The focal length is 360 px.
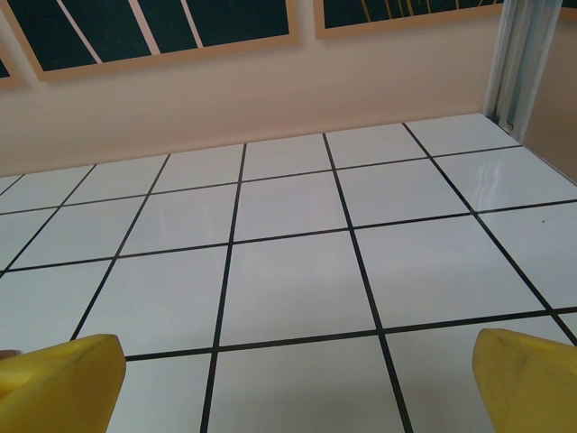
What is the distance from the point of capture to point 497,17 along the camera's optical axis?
1.375 feet

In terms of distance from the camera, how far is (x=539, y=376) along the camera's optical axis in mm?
69

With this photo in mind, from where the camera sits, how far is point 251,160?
41.4 cm

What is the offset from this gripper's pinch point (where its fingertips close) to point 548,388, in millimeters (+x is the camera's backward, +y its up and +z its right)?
(26, 3, 47)

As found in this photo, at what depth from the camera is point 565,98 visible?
0.382 m

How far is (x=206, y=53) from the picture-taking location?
433 mm

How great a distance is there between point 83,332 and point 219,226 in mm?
130

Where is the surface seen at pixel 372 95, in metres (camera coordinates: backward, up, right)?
(-0.468, 0.165, 0.111)

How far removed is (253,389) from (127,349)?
0.291 ft

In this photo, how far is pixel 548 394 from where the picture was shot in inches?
2.63

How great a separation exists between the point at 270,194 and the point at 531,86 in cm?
34.9

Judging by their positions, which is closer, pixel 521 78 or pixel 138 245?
pixel 138 245

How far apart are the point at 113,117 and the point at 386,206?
380mm

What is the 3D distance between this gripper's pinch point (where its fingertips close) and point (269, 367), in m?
0.120

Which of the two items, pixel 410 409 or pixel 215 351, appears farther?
pixel 215 351

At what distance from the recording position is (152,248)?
304 millimetres

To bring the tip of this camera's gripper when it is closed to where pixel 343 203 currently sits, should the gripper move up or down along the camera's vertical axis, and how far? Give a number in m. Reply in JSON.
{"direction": "up", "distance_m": 0.050}

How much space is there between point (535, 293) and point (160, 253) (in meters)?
0.272

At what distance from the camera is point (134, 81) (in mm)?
448

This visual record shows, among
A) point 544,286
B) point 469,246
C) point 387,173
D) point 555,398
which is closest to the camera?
point 555,398

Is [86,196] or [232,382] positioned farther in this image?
[86,196]

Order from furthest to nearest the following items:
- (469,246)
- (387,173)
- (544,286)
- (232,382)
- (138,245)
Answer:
(387,173) > (138,245) > (469,246) > (544,286) > (232,382)

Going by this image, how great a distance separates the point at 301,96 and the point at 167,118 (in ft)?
0.598

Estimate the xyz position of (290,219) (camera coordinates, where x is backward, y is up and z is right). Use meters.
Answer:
(-0.312, 0.001, 0.002)

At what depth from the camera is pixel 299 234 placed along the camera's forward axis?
29.3cm

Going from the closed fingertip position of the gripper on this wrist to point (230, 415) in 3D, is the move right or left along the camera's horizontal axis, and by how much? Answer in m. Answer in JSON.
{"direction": "left", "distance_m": 0.032}

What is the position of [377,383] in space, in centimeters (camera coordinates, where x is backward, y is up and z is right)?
(-18.6, -8.6, 4.7)
